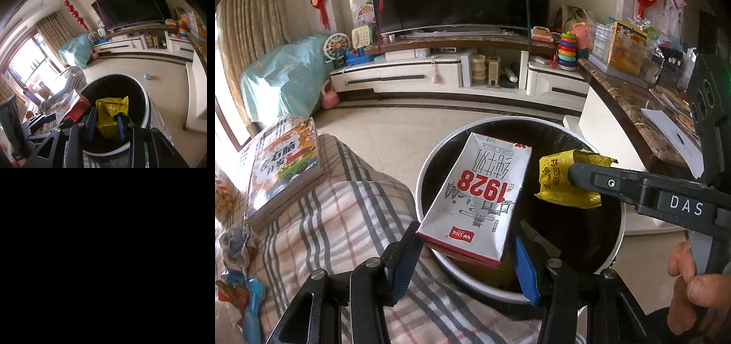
### How much distance separates the camera from point column 161, row 48 in centimetres?
79.1 centimeters.

### Tell me if point column 84, row 83 is farther away than the crumpled yellow snack wrapper at column 110, row 113.
Yes.

### Which is the far one, point column 133, row 53 or point column 95, row 99?
Point column 133, row 53.

### What's the as-the-crow-flies distance from the crumpled yellow snack wrapper at column 110, row 113 to point column 81, row 59 in centimetres?
175.4 centimeters.

### Relative to the camera, is point column 101, row 94 nearer than point column 81, row 59?
Yes.

### Let me know whether point column 94, row 67 is farther from the camera than 70 centimeters.
Yes.

### Could you work out the distance between point column 101, row 94 and point column 161, row 48 in centimetres?
111.8 centimeters.

